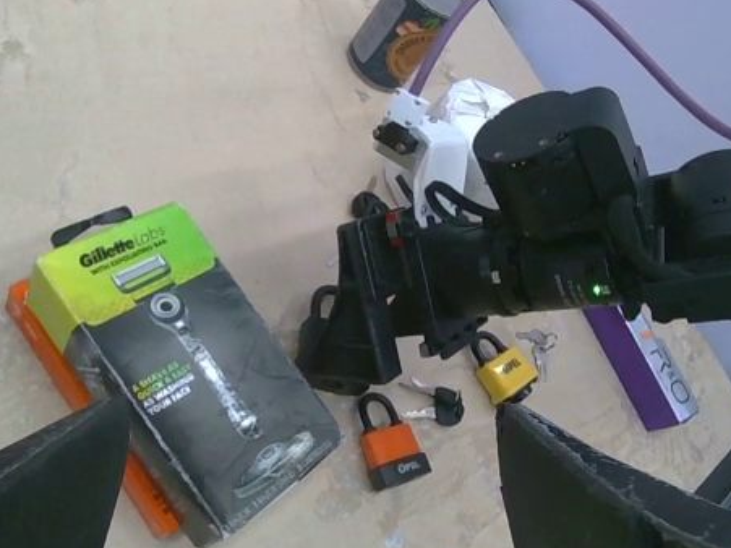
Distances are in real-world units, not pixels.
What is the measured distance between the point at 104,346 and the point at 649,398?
0.549 m

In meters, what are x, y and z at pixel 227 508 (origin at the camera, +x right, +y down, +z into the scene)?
(-0.072, 0.123, 0.322)

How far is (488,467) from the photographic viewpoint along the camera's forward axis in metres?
0.528

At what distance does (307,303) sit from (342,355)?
0.333 feet

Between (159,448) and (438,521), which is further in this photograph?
(438,521)

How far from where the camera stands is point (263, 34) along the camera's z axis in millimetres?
633

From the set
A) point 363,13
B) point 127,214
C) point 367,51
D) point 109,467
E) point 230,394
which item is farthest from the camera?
point 363,13

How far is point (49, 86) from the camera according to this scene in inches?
18.76

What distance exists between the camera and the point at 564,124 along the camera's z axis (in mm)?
302

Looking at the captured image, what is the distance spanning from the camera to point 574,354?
2.154 ft

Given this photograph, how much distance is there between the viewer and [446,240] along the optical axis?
38.8cm

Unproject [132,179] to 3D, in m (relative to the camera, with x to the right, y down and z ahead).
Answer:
(-0.177, -0.072, 0.477)

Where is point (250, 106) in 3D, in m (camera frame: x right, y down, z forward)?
(-0.105, -0.151, 0.577)

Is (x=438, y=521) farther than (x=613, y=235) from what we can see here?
Yes

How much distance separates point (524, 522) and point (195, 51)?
548 millimetres

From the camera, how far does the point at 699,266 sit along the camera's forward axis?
0.303 m

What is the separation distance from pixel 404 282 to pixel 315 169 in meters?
0.226

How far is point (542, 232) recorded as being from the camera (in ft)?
1.083

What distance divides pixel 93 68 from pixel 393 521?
0.424 m

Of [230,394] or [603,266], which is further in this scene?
[230,394]

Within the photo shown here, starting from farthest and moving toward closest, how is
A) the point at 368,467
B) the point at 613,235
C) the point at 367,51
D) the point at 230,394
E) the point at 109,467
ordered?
the point at 367,51 > the point at 368,467 > the point at 230,394 > the point at 613,235 > the point at 109,467

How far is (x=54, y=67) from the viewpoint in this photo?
1.597 ft
